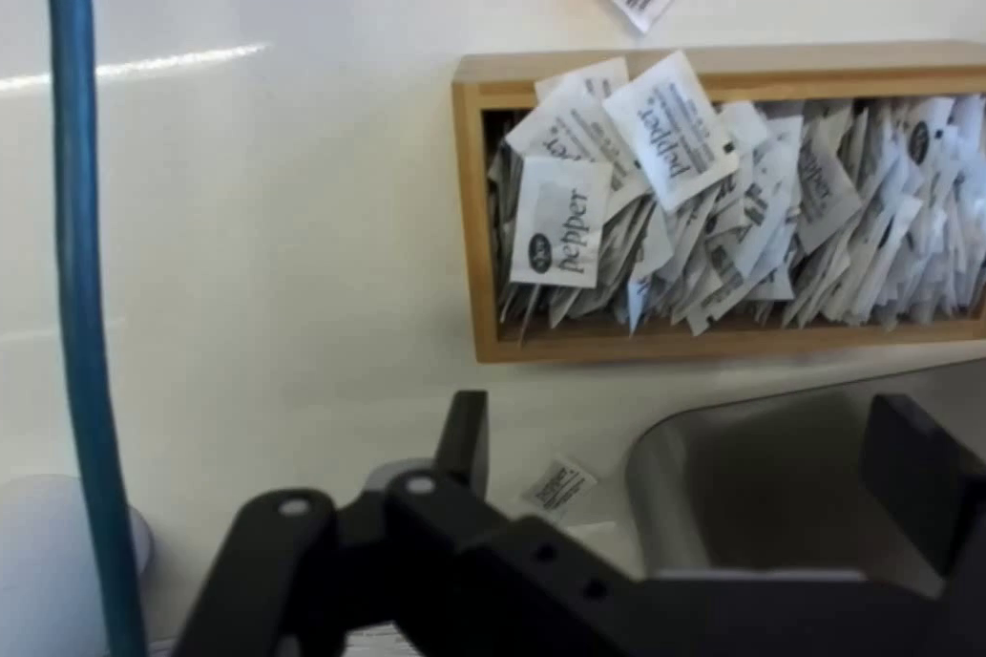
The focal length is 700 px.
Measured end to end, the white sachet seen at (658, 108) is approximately 3.8 cm.
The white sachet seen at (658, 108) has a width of 2.5 cm.
